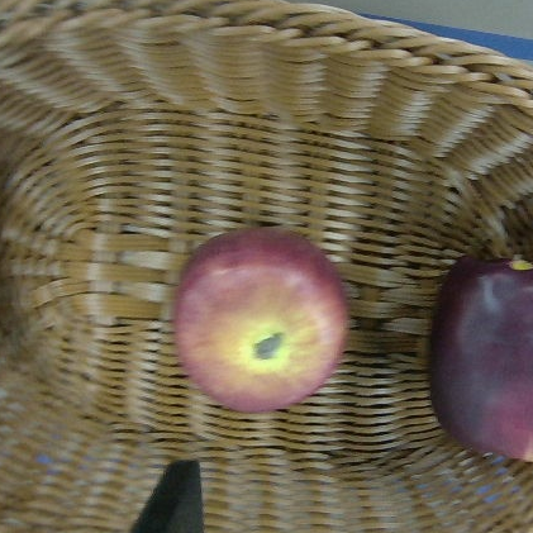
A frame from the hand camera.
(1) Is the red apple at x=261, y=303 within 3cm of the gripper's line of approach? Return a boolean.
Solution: False
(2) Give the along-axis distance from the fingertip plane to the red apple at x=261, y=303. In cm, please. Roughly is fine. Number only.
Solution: 6
